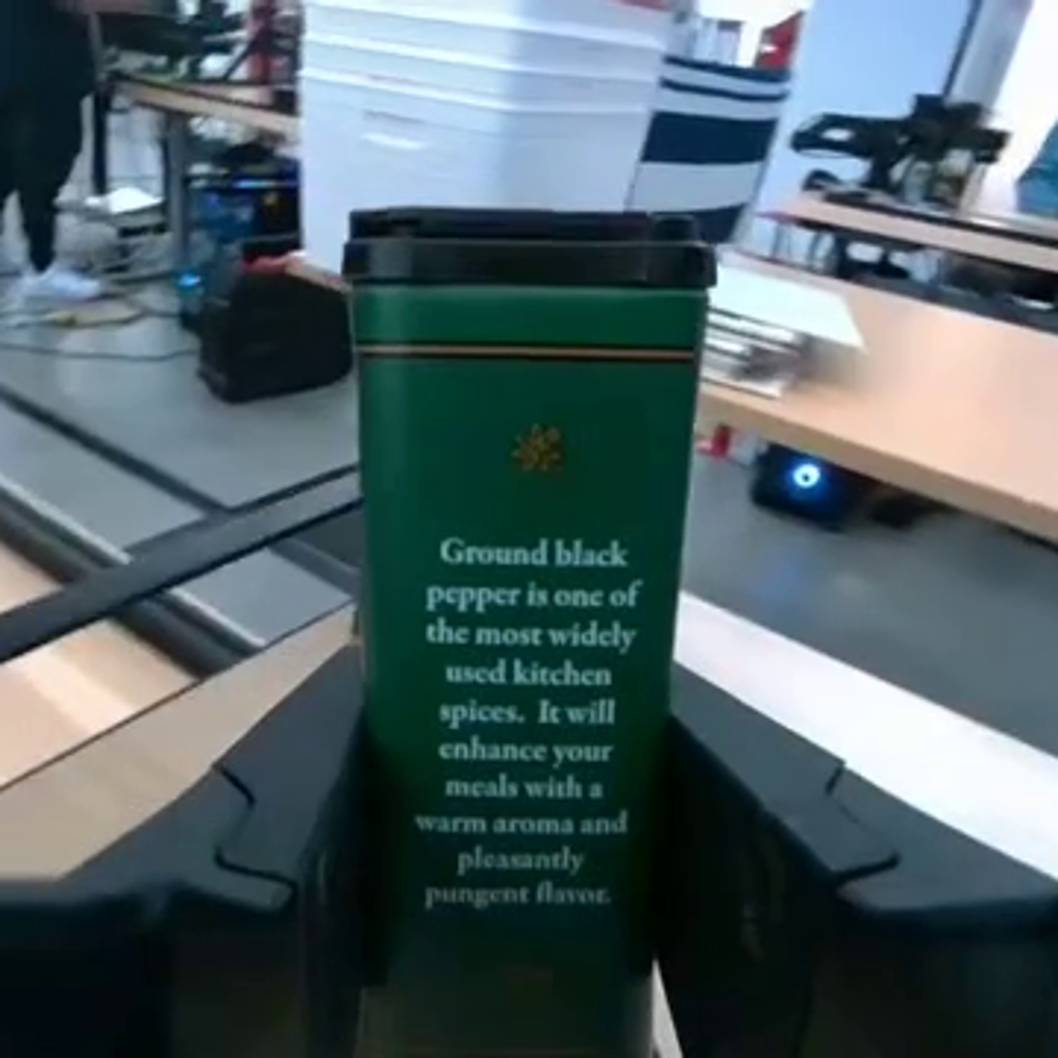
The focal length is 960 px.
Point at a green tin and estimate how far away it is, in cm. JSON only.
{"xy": [524, 310], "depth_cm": 7.3}
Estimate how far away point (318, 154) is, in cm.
108.0
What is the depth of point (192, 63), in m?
3.51
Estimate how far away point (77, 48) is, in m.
3.37
